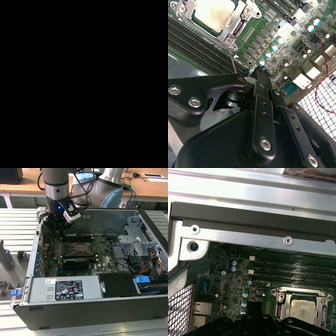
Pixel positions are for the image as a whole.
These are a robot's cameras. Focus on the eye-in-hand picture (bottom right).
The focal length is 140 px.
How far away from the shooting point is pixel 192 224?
0.072 meters

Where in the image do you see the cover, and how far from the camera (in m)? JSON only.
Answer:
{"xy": [279, 298], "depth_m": 0.219}

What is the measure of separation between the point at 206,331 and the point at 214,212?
2.92 inches

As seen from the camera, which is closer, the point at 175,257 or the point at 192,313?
the point at 175,257

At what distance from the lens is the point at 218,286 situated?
21.7 centimetres

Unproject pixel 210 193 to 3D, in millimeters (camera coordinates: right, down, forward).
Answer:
(-75, -104, 245)

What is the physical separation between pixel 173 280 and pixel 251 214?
2.48 inches

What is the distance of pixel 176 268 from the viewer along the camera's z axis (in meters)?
0.078

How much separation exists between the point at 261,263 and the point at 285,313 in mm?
88

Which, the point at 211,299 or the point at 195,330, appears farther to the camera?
the point at 211,299

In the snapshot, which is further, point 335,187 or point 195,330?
point 335,187

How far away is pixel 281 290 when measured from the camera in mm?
224

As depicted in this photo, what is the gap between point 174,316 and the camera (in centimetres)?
13.4

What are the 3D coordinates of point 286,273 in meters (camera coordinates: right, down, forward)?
(0.055, 0.034, 0.225)

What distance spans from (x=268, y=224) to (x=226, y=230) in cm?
2.2

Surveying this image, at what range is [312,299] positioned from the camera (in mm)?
223

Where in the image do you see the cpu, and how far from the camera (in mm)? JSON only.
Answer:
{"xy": [302, 309], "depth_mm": 218}

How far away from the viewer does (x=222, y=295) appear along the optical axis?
217 millimetres

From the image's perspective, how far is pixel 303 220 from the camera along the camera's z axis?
75 millimetres
